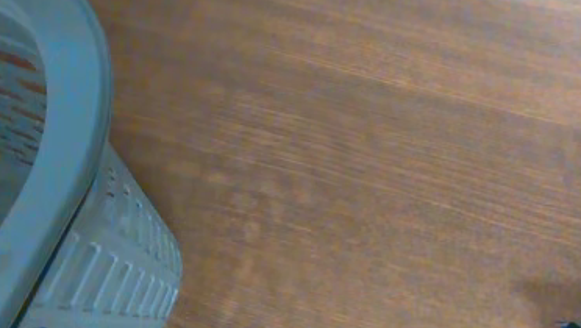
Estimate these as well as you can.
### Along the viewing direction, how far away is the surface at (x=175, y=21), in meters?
Roughly 0.517 m from the viewpoint.

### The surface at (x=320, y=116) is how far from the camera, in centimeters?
46.3 cm or so.

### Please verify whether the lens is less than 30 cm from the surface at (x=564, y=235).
Nope.

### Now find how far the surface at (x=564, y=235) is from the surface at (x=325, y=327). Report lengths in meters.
I get 0.209 m.

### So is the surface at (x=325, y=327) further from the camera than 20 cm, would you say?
Yep.

